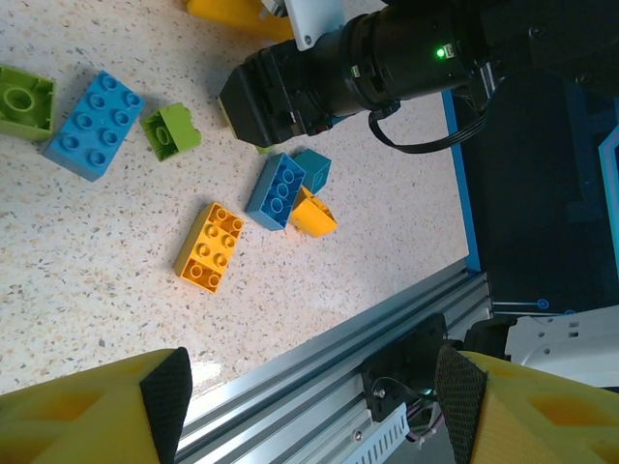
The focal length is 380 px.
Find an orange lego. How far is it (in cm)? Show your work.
Position in the image: (208, 247)
Endpoints: (192, 282), (227, 210)
Apparent size = sqrt((227 - 192)**2 + (282 - 210)**2) = 80 px
Real size ~ 6.0 cm
Depth = focal length * real size / apparent size = 380 * 6.0 / 80 = 28.5 cm
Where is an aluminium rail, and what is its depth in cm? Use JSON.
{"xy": [320, 358], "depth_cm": 38.2}
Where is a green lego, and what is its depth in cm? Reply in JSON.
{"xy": [172, 130], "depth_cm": 25.6}
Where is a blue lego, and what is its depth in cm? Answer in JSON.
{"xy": [94, 126], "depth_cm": 23.1}
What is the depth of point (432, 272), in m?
0.563
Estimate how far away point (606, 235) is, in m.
0.582
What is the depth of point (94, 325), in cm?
23.6
